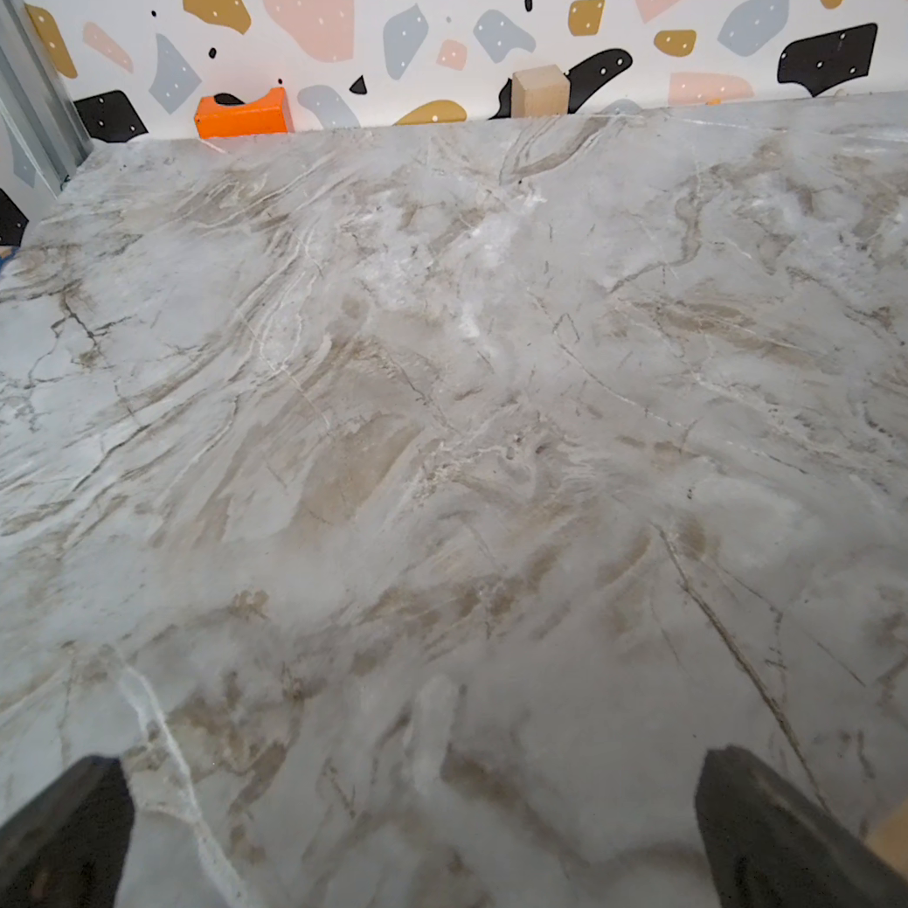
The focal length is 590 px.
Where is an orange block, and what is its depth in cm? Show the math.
Pixel: (241, 114)
Opposite edges: (194, 122), (290, 108)
Size in pixels = √((290 - 194)² + (122 - 108)²) = 97 px
True size ≈ 6.4 cm
Distance from the camera = focal length · true size / size in pixels = 590 · 6.4 / 97 = 38.9 cm
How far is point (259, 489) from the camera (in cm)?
22.2
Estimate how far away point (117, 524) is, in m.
0.22
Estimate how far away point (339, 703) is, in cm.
17.3
